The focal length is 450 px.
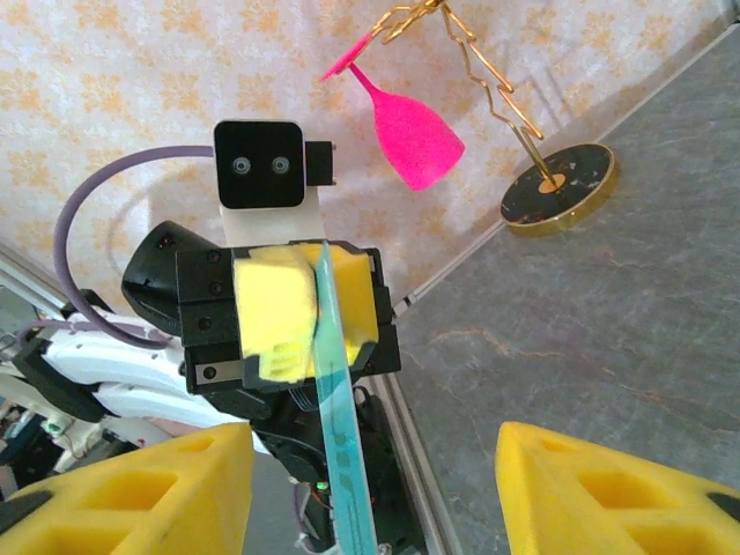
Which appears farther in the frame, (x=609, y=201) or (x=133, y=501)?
(x=609, y=201)

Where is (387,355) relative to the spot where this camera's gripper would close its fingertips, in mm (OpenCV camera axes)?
(6, 5, 129)

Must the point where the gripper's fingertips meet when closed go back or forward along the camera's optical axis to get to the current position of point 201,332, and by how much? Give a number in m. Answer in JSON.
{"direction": "forward", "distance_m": 0.094}

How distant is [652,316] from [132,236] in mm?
649

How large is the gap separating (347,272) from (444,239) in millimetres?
585

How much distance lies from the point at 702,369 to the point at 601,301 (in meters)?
0.114

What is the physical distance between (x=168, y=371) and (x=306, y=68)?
42.5 cm

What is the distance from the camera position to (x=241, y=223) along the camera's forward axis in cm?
21.6

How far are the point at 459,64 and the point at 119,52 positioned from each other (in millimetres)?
439

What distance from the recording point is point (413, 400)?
515mm

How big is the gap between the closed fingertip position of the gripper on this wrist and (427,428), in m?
0.405

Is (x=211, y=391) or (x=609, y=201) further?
(x=609, y=201)

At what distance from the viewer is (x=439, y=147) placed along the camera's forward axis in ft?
1.701

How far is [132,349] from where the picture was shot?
1.270 ft

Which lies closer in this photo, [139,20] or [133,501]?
[133,501]

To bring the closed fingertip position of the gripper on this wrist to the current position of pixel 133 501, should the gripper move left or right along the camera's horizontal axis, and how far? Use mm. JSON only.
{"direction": "left", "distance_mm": 40}

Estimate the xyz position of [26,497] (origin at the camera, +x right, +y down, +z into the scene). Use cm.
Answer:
(-4.9, 3.2, 6.4)

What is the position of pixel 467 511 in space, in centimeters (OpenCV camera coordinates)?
(7.8, 20.1, 37.9)

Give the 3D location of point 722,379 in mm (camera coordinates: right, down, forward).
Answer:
(248, 76, 320)

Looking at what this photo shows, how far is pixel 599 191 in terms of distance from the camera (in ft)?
1.717

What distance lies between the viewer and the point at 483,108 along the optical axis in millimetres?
658

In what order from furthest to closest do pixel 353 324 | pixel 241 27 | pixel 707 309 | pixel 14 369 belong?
1. pixel 241 27
2. pixel 14 369
3. pixel 707 309
4. pixel 353 324

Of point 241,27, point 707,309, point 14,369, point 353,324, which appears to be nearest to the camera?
point 353,324

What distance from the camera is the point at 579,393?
0.385m

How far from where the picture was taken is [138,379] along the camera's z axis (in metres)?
0.410

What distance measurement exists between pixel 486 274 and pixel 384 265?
7.70 inches

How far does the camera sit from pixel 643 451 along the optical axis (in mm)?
321
